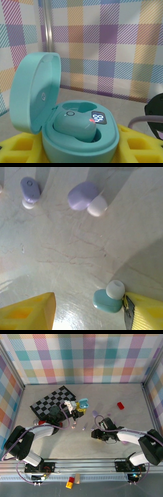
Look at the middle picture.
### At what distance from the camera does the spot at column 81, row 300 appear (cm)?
12.2

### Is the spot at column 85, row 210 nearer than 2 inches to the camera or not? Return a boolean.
false

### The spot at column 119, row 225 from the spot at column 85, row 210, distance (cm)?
2.9

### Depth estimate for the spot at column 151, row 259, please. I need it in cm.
7.5

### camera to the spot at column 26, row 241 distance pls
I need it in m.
0.164

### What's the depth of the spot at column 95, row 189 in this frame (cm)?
8.1

